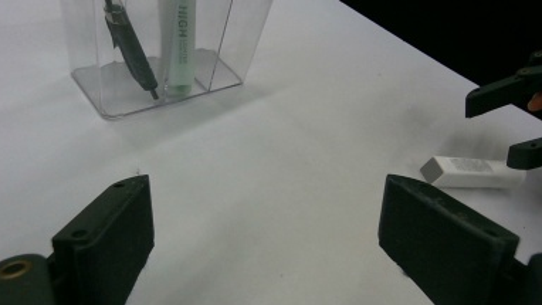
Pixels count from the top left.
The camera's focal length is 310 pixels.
required jaw opening for the eraser = 0.9 in
nearer of the dark pen and the eraser = the dark pen
viewer distance to the pale green marker = 7.5 in
